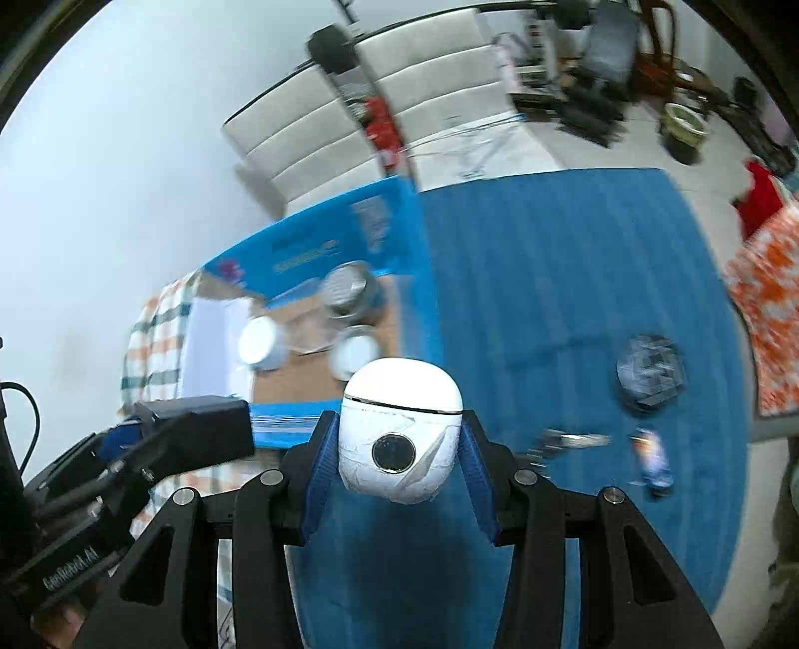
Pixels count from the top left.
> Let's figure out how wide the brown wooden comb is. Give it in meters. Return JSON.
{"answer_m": null}
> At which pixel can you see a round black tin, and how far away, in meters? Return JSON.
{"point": [649, 375], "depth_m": 0.229}
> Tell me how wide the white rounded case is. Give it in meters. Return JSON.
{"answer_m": 0.045}
